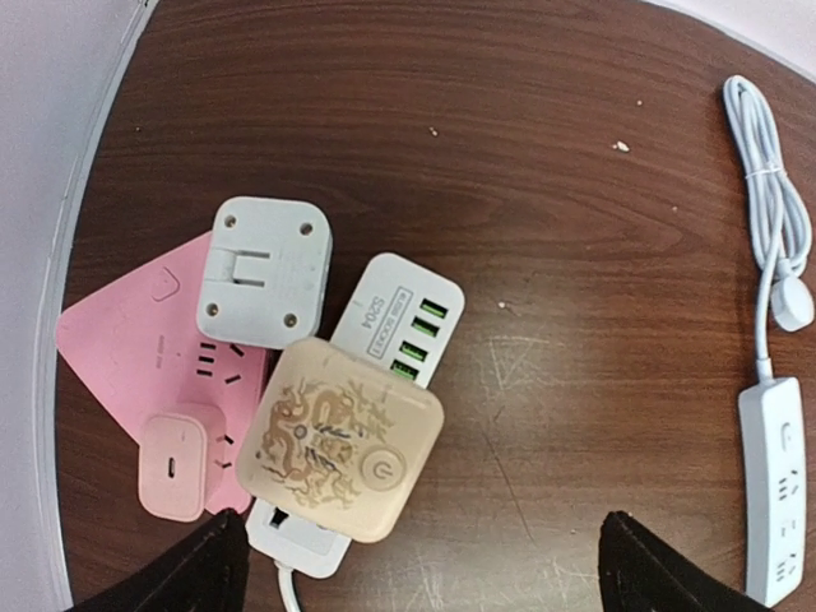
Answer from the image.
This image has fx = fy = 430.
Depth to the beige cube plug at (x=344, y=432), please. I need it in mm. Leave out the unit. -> 129
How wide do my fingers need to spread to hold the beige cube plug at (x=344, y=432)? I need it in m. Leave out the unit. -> 0.056
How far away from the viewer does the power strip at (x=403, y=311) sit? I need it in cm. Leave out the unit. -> 19.6
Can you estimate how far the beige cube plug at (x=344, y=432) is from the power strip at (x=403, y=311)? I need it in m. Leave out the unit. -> 0.079
